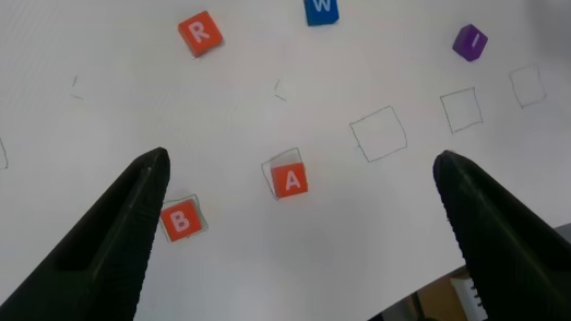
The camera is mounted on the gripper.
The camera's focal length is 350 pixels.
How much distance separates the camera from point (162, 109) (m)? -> The depth is 0.323 m.
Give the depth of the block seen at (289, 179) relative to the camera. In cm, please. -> Maybe 34.4 cm.
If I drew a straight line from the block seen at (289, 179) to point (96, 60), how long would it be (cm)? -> Just about 20.6 cm.
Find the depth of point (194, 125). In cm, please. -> 33.2 cm from the camera.
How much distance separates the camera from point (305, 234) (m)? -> Approximately 0.363 m.
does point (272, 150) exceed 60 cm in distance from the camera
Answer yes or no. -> no
